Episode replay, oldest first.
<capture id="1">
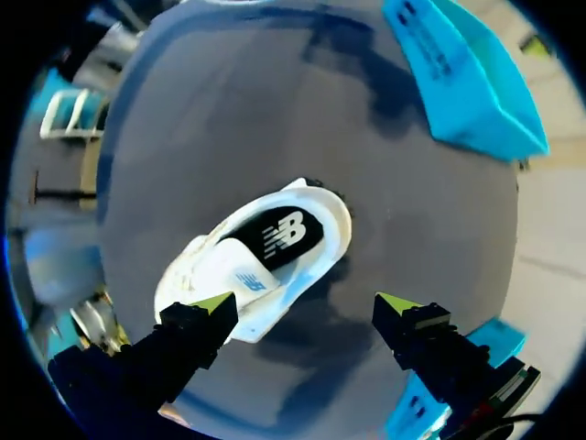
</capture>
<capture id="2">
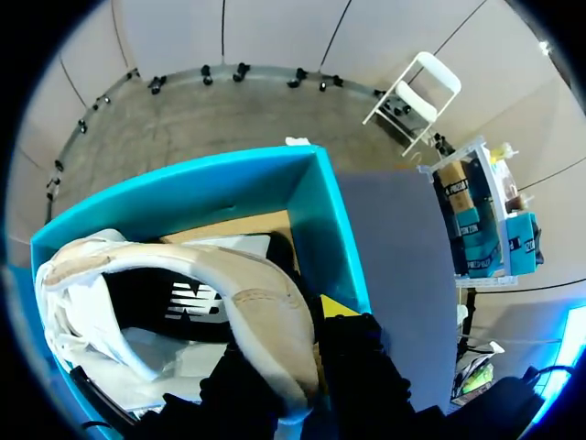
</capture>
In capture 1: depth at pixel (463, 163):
24.3 centimeters
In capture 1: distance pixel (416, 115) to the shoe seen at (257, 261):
30.7 centimeters
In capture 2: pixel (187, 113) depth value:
104.8 centimeters
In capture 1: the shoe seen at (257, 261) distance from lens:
14.9 centimeters
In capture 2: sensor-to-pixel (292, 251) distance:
24.3 centimeters
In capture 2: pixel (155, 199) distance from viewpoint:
11.3 centimeters
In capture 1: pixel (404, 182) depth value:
24.0 centimeters
